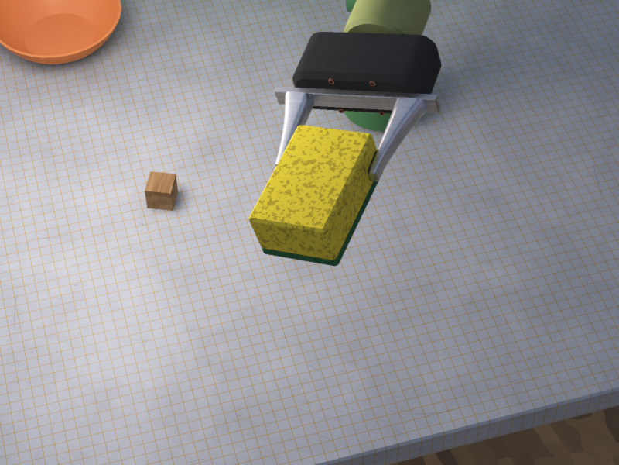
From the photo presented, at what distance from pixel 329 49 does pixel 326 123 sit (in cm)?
31.5

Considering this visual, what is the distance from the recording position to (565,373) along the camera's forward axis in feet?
3.90

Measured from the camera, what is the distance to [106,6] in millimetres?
1468

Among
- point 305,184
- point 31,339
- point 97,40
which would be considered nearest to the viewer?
point 305,184

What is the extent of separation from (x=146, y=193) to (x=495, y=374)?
0.37 meters

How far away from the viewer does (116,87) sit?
1.42m

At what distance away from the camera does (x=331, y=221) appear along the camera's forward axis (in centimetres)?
96.0

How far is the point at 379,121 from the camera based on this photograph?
136.1 cm

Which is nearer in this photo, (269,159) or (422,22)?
(422,22)

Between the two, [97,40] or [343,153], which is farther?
[97,40]

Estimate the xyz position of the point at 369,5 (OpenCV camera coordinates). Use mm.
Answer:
(47, -178, 1079)

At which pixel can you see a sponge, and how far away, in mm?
(316, 195), 976 mm

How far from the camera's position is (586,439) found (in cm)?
191.8

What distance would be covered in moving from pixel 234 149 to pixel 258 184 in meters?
0.05

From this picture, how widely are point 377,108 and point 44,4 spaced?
0.57 metres

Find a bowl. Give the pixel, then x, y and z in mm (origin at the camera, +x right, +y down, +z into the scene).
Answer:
[56,28], at (-271, -219, 1473)

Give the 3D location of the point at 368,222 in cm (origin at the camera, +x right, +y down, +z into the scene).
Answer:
(5.6, -0.9, 130.0)

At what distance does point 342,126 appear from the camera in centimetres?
138.1

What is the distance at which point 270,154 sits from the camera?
1358mm
